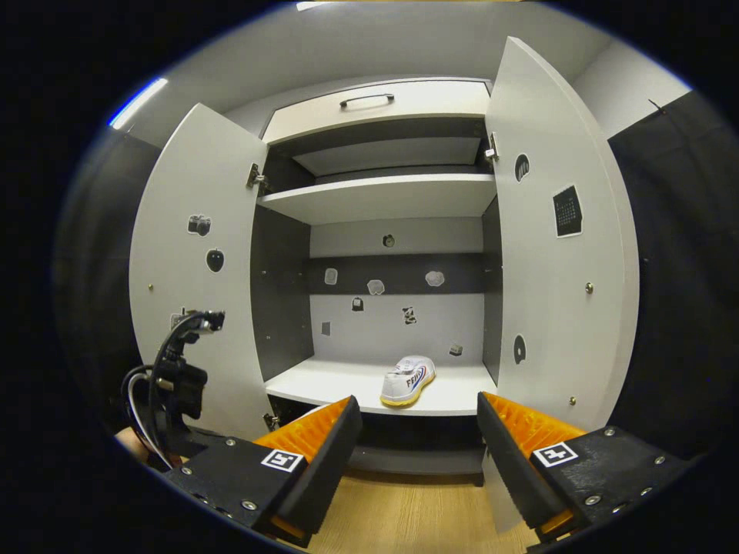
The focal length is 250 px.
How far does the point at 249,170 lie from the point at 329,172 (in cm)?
33.0

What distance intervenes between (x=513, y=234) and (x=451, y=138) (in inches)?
14.83

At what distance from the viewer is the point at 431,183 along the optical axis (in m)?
0.42

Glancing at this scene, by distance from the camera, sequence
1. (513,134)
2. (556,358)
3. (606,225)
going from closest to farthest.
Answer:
1. (606,225)
2. (556,358)
3. (513,134)

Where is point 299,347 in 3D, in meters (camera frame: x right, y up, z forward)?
(-0.208, -0.224, 0.657)

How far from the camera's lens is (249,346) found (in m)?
0.45

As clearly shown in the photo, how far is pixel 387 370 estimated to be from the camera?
0.60 m

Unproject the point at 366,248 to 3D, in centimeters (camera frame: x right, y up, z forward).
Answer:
(-1.1, 9.6, 71.3)

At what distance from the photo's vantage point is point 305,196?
485 millimetres

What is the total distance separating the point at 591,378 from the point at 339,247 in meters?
0.70

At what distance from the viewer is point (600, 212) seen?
99 millimetres

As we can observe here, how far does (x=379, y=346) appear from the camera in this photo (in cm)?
69.9

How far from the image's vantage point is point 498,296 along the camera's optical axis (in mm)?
441

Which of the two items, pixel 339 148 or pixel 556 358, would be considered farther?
pixel 339 148

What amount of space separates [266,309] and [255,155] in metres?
0.40

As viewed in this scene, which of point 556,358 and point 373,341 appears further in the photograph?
point 373,341

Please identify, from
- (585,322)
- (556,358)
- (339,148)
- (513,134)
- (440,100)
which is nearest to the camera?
(585,322)

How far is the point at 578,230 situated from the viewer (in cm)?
13.1

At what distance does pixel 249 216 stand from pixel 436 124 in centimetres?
46.5

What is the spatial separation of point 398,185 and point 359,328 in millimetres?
468

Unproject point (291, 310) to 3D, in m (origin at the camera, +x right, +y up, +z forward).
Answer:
(-0.216, -0.101, 0.639)

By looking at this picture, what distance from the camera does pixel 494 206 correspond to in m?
0.45

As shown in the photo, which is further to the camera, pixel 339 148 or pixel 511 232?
pixel 339 148
